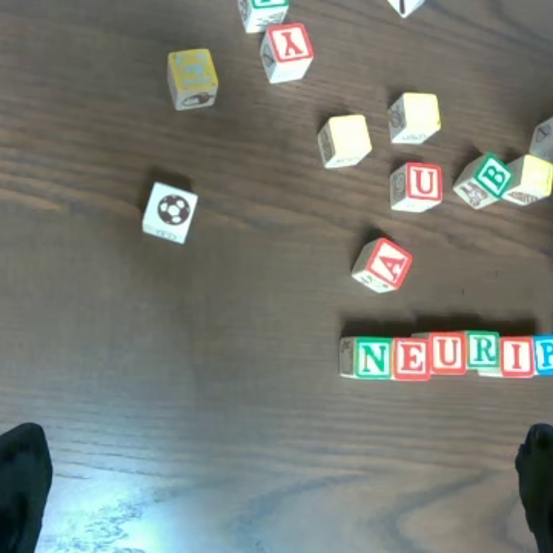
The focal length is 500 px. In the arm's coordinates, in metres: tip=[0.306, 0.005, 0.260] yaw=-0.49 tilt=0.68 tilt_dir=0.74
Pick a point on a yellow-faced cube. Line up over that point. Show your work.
Yellow-faced cube: at (343, 137)
Spot straight below the gripper: (180, 390)
Error right in the picture: about 0.111 m
Error up in the picture: about 0.186 m
Picture right, in the arm's axes = (cos(yaw), sin(yaw)) = (cos(-0.49), sin(-0.49)) = (0.882, -0.471)
Picture up, in the arm's axes = (-sin(yaw), cos(yaw)) = (0.471, 0.882)
Move = error right * picture right + error up * picture up = 0.111 * (0.882, -0.471) + 0.186 * (0.471, 0.882) = (0.186, 0.112) m
New position = tip + move = (0.306, 0.005) + (0.186, 0.112) = (0.492, 0.117) m
Length of the move = sqrt(0.186^2 + 0.112^2) = 0.217 m
Lined up before moving (within 0.02 m)? 0.217 >= 0.02, so no
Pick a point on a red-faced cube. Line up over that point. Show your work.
Red-faced cube: at (418, 177)
Spot straight below the gripper: (180, 390)
Error right in the picture: about 0.173 m
Error up in the picture: about 0.162 m
Picture right, in the arm's axes = (cos(yaw), sin(yaw)) = (cos(-0.49), sin(-0.49)) = (0.882, -0.471)
Picture up, in the arm's axes = (-sin(yaw), cos(yaw)) = (0.471, 0.882)
Move = error right * picture right + error up * picture up = 0.173 * (0.882, -0.471) + 0.162 * (0.471, 0.882) = (0.229, 0.061) m
New position = tip + move = (0.306, 0.005) + (0.229, 0.061) = (0.535, 0.066) m
Length of the move = sqrt(0.229^2 + 0.061^2) = 0.237 m
Lined up before moving (within 0.02 m)? 0.237 >= 0.02, so no
